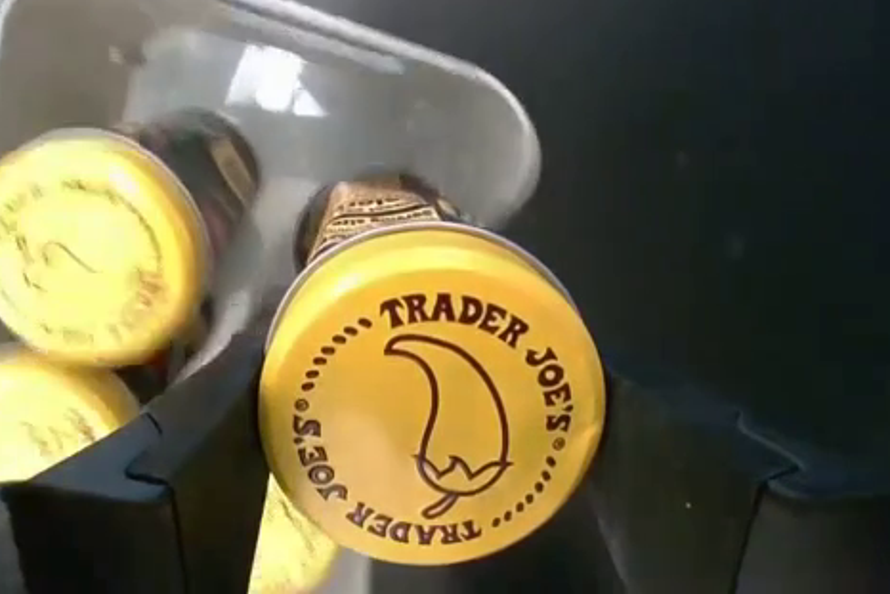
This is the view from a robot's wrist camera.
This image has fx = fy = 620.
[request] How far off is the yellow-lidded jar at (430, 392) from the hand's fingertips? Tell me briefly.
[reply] The gap is 3.0 centimetres.
